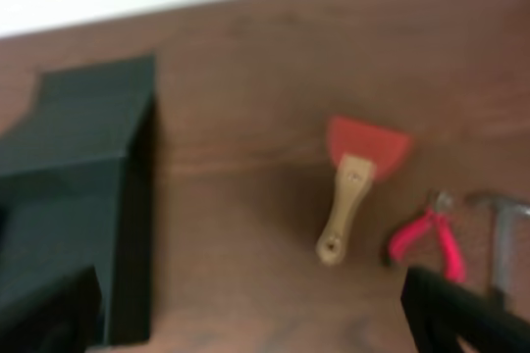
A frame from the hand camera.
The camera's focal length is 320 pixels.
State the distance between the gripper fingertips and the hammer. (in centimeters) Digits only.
37.6

